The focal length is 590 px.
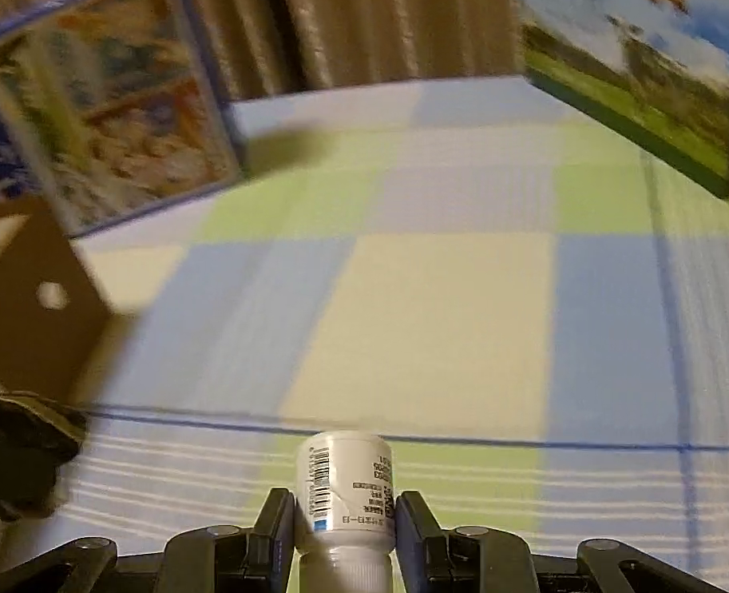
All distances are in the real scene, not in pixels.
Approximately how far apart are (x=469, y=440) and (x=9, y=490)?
0.218m

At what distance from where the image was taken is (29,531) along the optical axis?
30.3 centimetres

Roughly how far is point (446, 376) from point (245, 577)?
0.252 metres

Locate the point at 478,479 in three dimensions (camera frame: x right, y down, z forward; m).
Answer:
(0.057, 0.089, 0.282)

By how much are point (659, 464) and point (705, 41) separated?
0.292 meters

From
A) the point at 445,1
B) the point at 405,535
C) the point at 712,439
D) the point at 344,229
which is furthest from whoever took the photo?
the point at 445,1

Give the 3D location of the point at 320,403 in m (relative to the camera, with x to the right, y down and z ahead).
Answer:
(-0.025, 0.061, 0.338)

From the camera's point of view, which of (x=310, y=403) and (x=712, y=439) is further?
(x=310, y=403)

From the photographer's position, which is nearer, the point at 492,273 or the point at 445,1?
the point at 492,273

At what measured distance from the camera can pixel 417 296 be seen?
1.273 ft

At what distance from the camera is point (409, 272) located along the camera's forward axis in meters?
0.408

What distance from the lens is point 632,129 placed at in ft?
1.538

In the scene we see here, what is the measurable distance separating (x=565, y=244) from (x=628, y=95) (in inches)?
6.78

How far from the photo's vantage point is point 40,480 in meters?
0.183

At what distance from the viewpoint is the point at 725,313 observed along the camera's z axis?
322 millimetres

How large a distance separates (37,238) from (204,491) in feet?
0.660

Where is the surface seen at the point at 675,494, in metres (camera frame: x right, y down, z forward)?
(0.152, 0.091, 0.250)

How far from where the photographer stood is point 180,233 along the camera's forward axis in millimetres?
509

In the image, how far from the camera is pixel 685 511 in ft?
0.793

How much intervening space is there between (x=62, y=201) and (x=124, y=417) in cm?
26.7

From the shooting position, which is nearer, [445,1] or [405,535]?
[405,535]

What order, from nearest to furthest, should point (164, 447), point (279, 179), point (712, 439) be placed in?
point (712, 439) → point (164, 447) → point (279, 179)

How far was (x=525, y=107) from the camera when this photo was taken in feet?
1.829
